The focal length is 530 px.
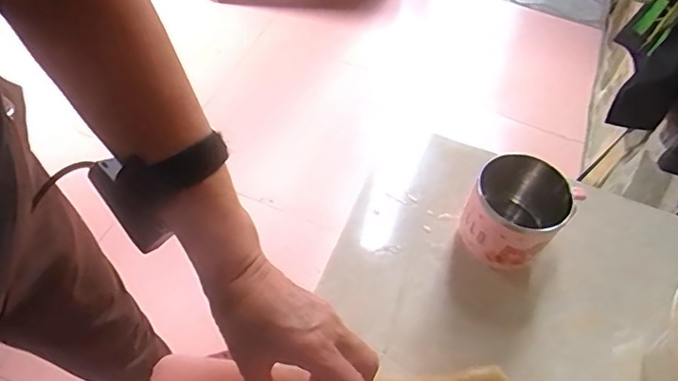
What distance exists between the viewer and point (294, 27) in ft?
5.769

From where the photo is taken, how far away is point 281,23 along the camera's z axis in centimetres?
175.1

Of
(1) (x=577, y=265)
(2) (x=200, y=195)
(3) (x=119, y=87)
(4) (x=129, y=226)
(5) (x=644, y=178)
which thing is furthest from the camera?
(5) (x=644, y=178)

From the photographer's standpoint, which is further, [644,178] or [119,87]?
[644,178]

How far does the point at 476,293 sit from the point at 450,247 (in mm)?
49

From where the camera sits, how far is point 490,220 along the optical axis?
0.429 meters

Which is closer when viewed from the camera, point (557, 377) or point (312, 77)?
point (557, 377)

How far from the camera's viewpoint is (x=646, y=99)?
3.177ft

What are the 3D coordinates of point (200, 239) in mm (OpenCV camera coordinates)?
(-92, 32, 349)

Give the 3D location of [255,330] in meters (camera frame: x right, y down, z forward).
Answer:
(-0.057, 0.094, 0.356)

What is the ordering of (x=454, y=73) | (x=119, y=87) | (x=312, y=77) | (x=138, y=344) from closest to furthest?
(x=119, y=87) → (x=138, y=344) → (x=312, y=77) → (x=454, y=73)

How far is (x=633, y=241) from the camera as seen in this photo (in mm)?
491

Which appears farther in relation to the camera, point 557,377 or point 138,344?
point 138,344

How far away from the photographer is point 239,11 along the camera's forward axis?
5.687 feet

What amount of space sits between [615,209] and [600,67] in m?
1.181

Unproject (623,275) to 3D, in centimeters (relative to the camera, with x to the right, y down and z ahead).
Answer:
(25.9, 7.7, 47.9)

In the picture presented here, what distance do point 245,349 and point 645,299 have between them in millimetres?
350

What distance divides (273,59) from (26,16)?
5.030 feet

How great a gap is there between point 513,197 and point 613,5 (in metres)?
1.409

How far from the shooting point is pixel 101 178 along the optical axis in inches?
14.67

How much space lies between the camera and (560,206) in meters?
0.456

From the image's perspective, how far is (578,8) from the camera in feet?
5.670

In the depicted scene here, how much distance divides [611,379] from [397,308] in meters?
0.180
